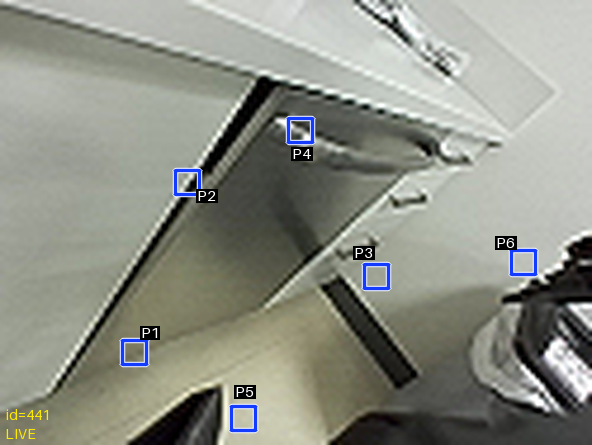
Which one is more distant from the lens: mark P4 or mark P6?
mark P6
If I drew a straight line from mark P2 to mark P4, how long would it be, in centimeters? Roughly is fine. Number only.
15
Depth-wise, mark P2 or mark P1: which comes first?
mark P2
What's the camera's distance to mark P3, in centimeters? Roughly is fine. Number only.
159
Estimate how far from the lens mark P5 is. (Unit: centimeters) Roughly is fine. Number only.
115
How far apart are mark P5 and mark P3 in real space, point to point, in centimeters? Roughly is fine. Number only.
70
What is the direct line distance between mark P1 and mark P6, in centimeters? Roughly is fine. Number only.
113
